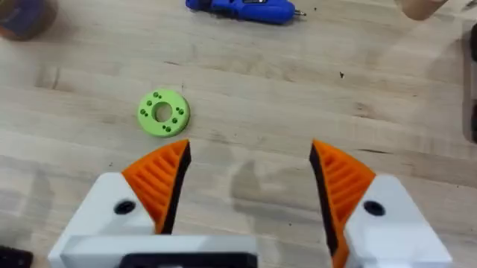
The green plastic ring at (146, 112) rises 0.7 inches from the table.
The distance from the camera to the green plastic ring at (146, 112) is 19.0 inches.
